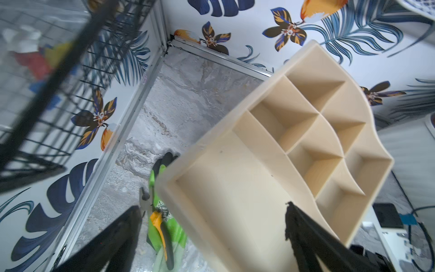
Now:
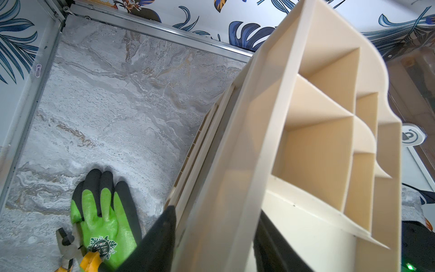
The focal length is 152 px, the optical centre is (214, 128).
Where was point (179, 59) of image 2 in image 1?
[239, 84]
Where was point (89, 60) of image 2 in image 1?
[178, 77]
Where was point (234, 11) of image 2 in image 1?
[290, 51]
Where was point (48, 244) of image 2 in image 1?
[132, 196]
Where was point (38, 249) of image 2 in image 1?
[126, 198]
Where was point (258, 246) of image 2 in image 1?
moved
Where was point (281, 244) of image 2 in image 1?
on the gripper
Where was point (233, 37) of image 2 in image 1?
hidden
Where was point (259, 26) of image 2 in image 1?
hidden
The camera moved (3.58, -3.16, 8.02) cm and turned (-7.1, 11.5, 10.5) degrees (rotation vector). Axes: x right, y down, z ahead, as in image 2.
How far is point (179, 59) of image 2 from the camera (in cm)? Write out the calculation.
Match in image 1: (239, 84)
Lens distortion: small, but non-square pixels can throw off triangulation
Depth by eye ≈ 35.2 cm
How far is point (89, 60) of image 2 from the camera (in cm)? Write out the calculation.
Match in image 1: (178, 77)
Lens distortion: small, but non-square pixels can throw off triangulation
Depth by eye ≈ 29.9 cm
